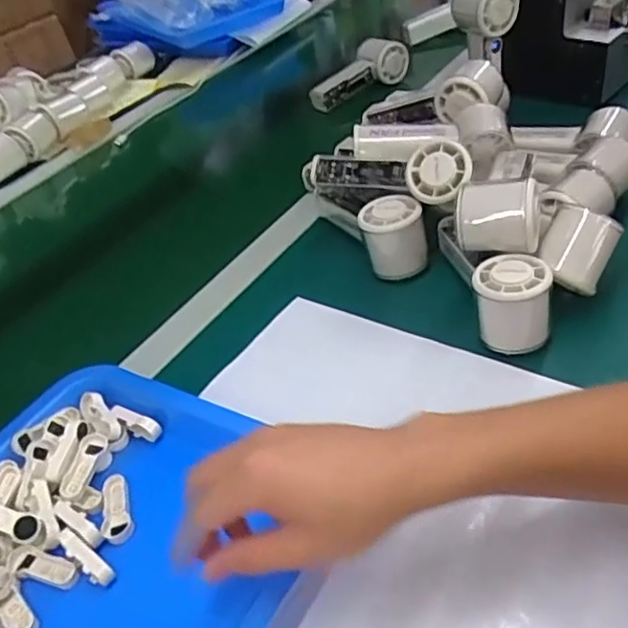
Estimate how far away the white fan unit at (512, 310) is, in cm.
48.1
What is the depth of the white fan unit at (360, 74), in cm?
89.4
